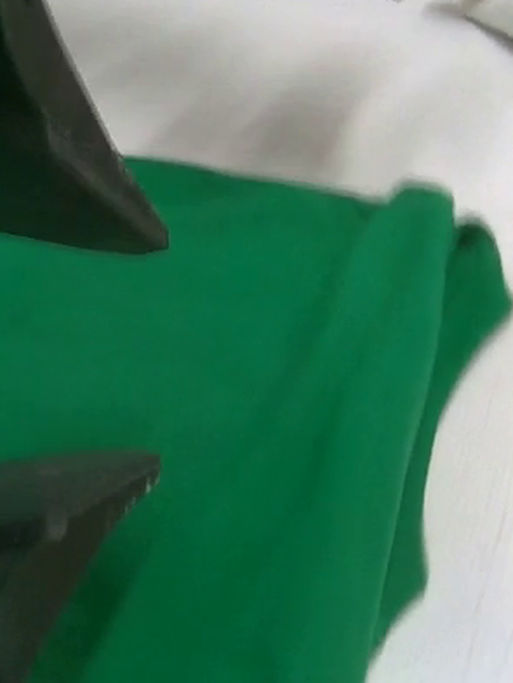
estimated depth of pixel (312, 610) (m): 0.177
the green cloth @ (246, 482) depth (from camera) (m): 0.210
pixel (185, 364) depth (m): 0.247
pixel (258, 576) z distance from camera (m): 0.186
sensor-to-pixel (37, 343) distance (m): 0.252
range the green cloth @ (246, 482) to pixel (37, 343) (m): 0.099
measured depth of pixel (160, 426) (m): 0.227
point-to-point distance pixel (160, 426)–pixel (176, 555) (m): 0.048
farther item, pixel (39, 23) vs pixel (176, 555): pixel (176, 555)
